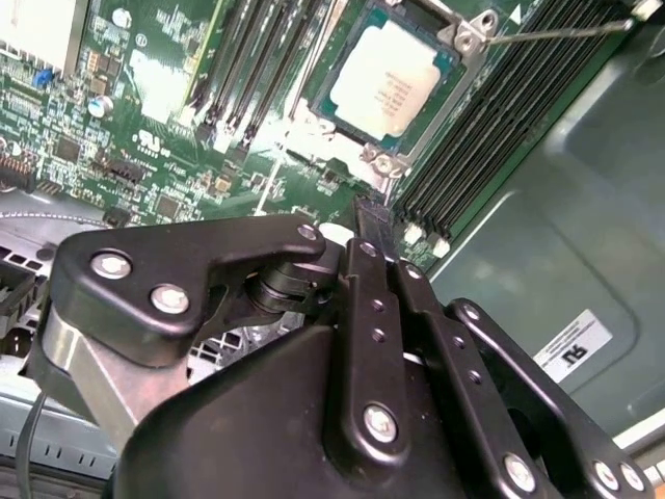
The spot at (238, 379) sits 6.8 cm from the camera.
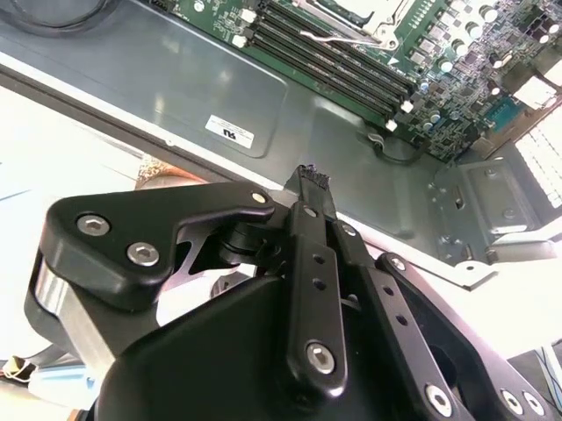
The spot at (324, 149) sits 25.8 cm from the camera.
